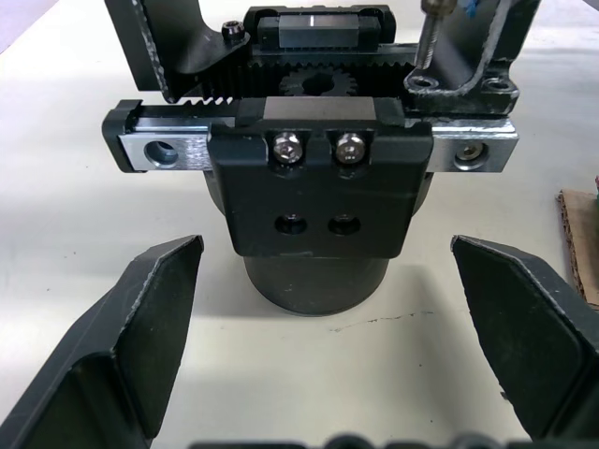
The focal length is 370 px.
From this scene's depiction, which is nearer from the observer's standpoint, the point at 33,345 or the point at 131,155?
the point at 131,155

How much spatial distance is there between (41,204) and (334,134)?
0.144 m

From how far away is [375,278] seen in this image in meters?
0.112

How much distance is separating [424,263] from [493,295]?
0.047 meters

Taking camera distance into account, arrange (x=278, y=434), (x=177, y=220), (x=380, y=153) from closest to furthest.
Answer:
(x=380, y=153), (x=278, y=434), (x=177, y=220)

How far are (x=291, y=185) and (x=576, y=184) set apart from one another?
0.147 m

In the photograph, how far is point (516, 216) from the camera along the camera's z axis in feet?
0.469

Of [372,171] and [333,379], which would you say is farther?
[333,379]

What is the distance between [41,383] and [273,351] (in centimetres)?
6.7

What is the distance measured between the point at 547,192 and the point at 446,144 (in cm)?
10.9

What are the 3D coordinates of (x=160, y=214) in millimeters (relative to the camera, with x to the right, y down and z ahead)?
(-54, -4, 146)

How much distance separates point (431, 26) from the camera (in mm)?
65

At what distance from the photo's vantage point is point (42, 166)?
0.169 m

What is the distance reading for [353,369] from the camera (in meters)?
0.107

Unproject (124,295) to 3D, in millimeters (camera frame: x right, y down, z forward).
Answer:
(-32, 13, 68)

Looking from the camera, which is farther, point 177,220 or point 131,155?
point 177,220

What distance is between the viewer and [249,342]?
0.371ft

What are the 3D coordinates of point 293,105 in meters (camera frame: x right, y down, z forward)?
(-0.001, -0.022, 0.069)

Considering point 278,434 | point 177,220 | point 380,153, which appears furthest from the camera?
point 177,220

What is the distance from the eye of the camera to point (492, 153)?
0.073 metres

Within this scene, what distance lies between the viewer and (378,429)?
9.7 cm

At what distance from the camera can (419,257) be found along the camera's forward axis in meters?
0.131
